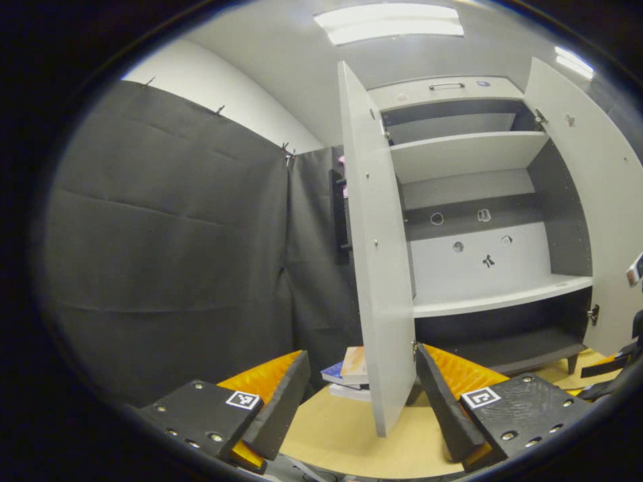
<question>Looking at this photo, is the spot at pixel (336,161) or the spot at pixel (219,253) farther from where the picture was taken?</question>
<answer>the spot at pixel (336,161)</answer>
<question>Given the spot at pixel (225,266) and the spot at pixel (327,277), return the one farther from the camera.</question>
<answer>the spot at pixel (327,277)</answer>
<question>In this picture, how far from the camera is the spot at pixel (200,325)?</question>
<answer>approximately 716 mm</answer>
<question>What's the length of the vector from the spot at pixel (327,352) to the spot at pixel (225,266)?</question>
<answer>approximately 721 mm</answer>
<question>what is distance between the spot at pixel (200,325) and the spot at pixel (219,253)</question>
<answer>approximately 370 mm</answer>
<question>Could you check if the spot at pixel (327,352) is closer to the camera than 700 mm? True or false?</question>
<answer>false</answer>
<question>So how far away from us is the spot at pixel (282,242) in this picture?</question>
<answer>approximately 1201 mm</answer>
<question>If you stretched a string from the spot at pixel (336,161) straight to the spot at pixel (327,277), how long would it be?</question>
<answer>approximately 834 mm</answer>
